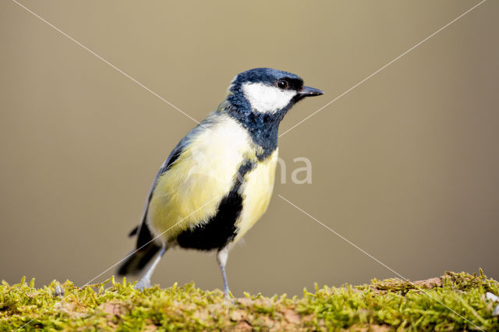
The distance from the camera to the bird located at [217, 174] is 0.220 metres.
